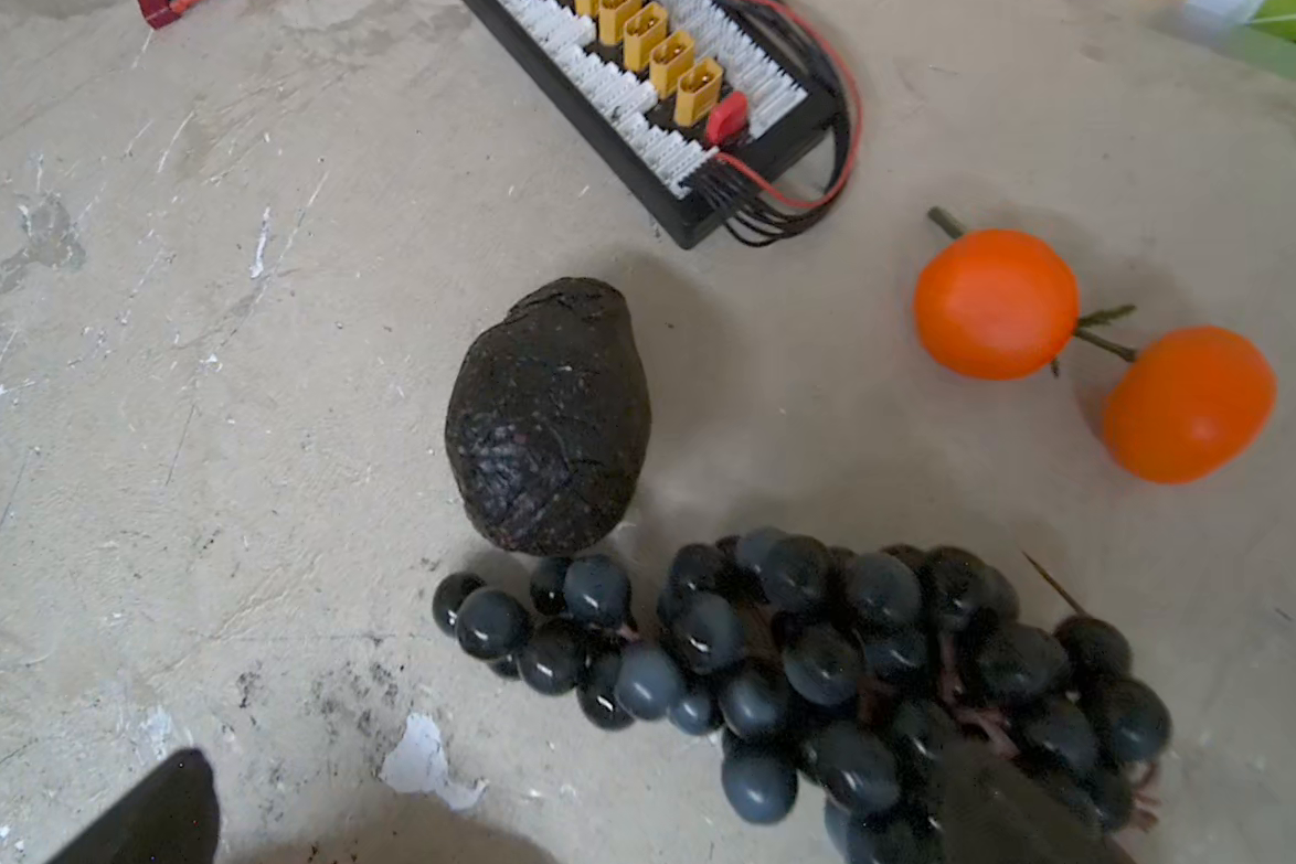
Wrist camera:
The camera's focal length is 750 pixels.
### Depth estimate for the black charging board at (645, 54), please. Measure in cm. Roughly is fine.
About 26 cm from the camera.

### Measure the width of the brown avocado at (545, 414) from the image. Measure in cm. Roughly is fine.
My estimate is 6 cm.

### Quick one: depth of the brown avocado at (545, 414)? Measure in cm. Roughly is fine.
That's 19 cm.

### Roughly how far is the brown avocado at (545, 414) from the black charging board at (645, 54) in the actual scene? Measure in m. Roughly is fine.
Looks like 0.14 m.

